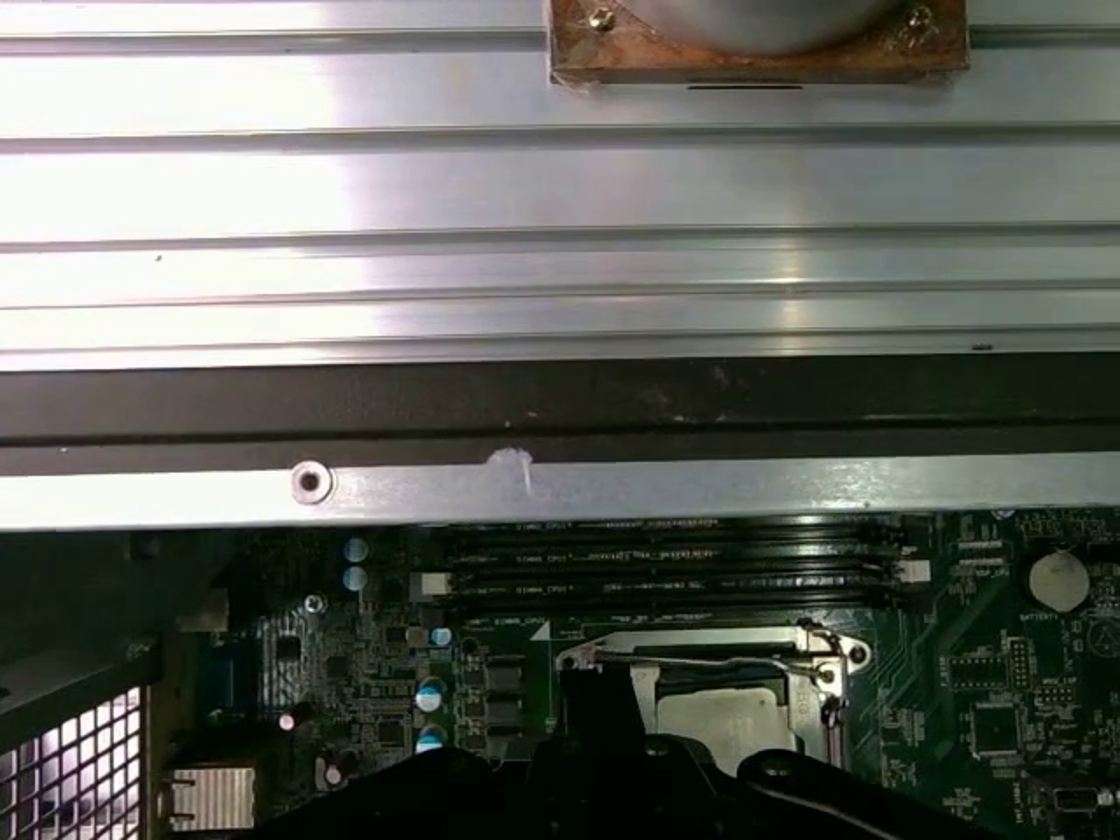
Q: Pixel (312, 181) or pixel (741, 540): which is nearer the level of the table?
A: pixel (312, 181)
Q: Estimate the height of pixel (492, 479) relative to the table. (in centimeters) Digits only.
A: 17.8
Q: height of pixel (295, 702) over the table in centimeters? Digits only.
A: 3.4
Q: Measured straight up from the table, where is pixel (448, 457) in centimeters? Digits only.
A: 17.8
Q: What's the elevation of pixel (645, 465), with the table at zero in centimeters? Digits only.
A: 17.8
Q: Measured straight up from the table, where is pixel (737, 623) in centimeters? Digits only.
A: 3.4
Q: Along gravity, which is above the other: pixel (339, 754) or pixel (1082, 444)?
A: pixel (1082, 444)
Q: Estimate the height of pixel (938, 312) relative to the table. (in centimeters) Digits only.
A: 0.0
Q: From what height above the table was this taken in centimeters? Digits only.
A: 25.8
